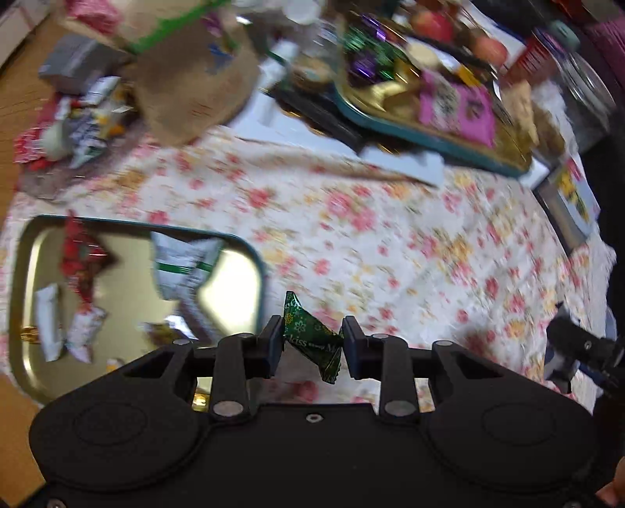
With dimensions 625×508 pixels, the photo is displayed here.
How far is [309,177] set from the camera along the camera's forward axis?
0.292 m

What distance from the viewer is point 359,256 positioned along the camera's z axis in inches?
11.06

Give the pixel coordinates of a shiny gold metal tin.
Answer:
[35, 375]

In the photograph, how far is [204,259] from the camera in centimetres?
24.0

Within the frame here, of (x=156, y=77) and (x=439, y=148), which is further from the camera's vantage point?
(x=439, y=148)

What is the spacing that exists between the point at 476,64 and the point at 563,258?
310mm

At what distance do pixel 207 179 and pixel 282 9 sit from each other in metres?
0.239

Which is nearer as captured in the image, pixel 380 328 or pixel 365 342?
pixel 365 342

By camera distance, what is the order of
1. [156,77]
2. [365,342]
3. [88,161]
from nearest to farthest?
[365,342], [156,77], [88,161]

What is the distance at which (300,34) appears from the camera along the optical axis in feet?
0.982

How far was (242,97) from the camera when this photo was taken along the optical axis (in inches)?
11.23

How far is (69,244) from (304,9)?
383mm

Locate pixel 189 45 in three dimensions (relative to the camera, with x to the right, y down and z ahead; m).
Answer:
(-0.121, -0.202, 0.208)

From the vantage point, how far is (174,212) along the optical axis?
26.9 centimetres

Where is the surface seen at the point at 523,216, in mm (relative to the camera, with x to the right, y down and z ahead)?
(280, -51, 318)

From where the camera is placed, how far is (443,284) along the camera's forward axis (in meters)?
0.283

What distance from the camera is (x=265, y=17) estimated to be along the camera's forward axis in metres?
0.267

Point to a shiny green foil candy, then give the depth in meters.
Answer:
(313, 338), 0.147 meters

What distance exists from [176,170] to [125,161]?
6.6 cm
